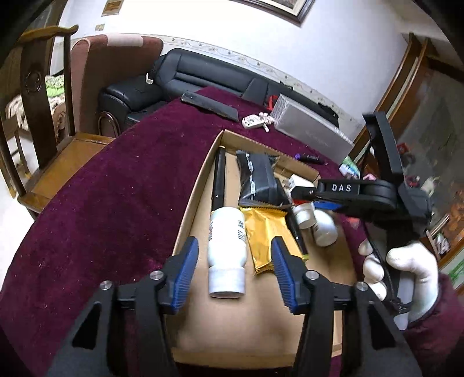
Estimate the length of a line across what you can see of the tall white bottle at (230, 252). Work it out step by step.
Actual size ≈ 3.2 cm
Edges: (207, 252), (247, 252)
Size in the image = 247 − 207 = 40 px
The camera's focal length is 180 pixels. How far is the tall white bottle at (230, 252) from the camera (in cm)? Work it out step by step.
Distance = focal length × actual size / size in the image = 180 × 3.2 / 40 = 14.4 cm
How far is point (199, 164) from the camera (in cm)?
24.2
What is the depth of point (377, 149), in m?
0.13
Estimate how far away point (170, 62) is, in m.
1.10
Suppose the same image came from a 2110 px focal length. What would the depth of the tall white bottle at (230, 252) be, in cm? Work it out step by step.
Distance = focal length × actual size / size in the image = 2110 × 3.2 / 40 = 168.8 cm
